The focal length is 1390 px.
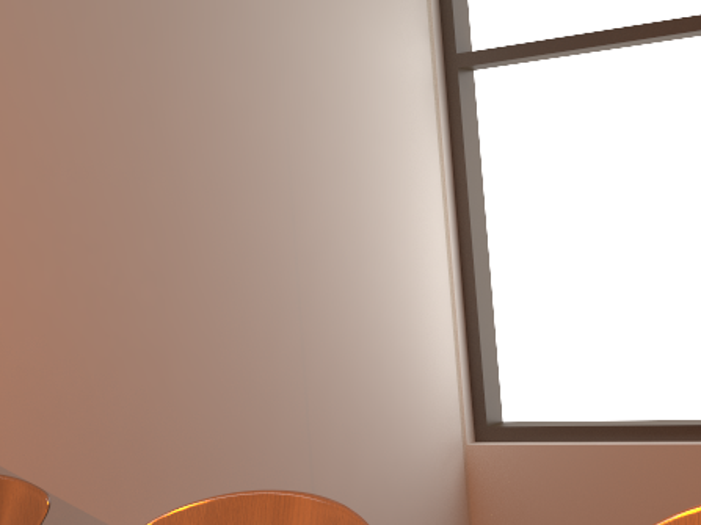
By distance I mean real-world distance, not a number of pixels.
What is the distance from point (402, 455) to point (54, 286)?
6.54 feet

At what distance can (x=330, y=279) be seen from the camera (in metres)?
5.09

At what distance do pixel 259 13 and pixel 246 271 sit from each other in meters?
0.91

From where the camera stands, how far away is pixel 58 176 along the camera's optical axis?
3917mm

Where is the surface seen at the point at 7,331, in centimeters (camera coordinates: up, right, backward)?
(-18, -90, -372)

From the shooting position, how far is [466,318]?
598 cm

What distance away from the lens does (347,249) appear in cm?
520

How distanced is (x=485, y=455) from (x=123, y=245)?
2.30 m

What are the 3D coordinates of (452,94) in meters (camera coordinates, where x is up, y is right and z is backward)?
(0.73, 0.44, -5.97)

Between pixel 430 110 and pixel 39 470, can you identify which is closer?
pixel 39 470

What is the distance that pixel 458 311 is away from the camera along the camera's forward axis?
234 inches

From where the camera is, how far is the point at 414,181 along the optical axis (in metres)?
5.69

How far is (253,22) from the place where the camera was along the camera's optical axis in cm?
477

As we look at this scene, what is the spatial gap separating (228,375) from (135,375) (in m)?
0.45

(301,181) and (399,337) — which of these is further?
(399,337)

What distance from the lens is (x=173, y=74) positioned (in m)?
4.38

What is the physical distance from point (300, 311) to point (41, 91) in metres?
1.39

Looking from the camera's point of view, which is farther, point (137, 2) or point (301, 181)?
point (301, 181)

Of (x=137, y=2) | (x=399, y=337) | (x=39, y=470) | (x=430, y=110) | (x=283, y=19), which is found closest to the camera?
(x=39, y=470)

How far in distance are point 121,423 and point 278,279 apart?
3.02 feet

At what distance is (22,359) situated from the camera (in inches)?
148

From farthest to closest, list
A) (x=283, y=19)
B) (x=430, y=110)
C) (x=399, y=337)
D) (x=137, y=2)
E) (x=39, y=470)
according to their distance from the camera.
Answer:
1. (x=430, y=110)
2. (x=399, y=337)
3. (x=283, y=19)
4. (x=137, y=2)
5. (x=39, y=470)

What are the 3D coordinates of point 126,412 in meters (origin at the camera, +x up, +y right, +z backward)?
(-0.43, -0.65, -4.11)
